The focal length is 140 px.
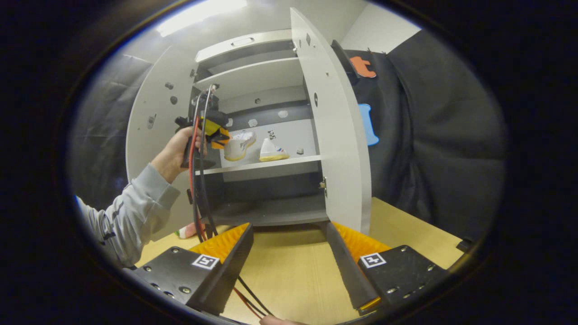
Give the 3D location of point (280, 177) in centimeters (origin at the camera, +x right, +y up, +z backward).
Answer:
(-4.1, -2.0, -65.2)

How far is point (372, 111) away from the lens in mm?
649

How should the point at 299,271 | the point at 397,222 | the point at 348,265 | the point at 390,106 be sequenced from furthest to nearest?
the point at 390,106, the point at 397,222, the point at 299,271, the point at 348,265

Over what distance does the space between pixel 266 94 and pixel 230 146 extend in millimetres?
461

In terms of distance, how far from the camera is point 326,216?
38.4cm

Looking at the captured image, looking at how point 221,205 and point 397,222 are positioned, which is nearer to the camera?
point 397,222

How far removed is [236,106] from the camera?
23.69 inches

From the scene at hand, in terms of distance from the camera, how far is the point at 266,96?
58.8 centimetres

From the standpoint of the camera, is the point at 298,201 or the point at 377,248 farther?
the point at 298,201

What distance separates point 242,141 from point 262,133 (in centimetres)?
31.7

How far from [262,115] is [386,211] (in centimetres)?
78.4

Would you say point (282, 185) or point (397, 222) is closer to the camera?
point (397, 222)

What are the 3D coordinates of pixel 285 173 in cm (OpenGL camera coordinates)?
(-1.8, -0.1, -65.5)

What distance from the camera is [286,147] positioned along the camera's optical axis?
0.64 meters

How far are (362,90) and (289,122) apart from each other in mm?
618

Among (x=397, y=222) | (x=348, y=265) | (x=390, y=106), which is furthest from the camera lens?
(x=390, y=106)

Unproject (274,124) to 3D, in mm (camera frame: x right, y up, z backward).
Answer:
(-73, 269, -620)

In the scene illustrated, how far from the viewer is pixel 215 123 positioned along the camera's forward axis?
0.26 meters

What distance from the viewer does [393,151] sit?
66.4 centimetres

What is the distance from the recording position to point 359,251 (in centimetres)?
7.9

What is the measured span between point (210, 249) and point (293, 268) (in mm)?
287

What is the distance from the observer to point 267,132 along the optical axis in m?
0.63

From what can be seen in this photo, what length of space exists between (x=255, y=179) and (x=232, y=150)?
0.34m
